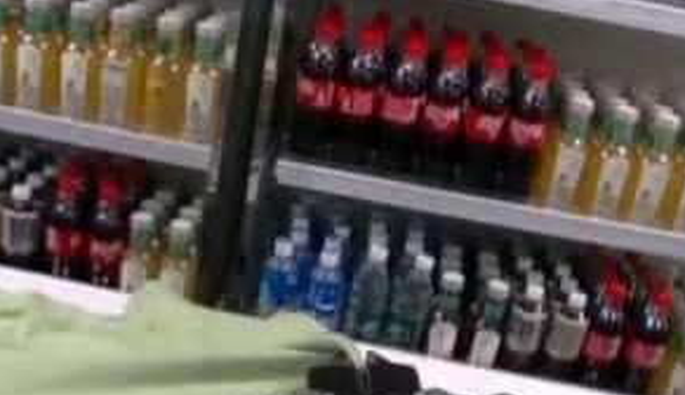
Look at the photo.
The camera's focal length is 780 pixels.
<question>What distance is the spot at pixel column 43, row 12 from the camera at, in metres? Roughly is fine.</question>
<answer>1.30</answer>
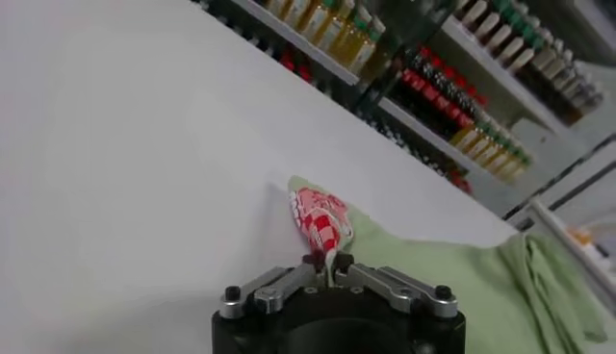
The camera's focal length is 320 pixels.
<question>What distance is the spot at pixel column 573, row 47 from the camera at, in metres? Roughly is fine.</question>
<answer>1.52</answer>
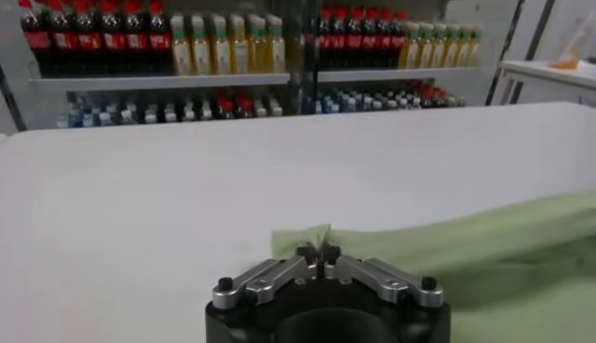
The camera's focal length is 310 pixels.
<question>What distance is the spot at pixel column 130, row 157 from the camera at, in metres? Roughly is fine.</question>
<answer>0.42</answer>
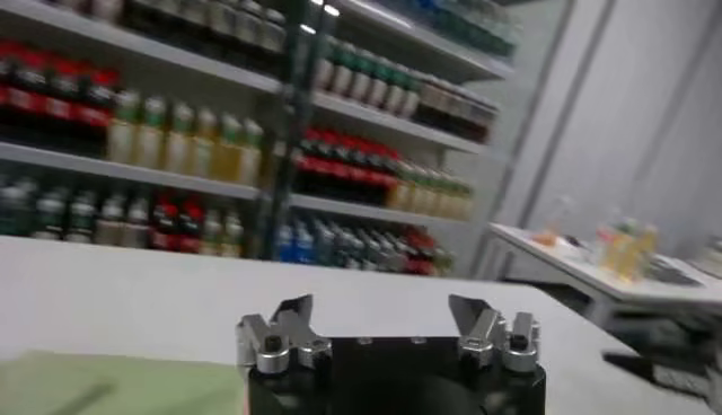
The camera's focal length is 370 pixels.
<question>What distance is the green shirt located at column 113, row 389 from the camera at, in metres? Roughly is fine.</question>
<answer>0.29</answer>
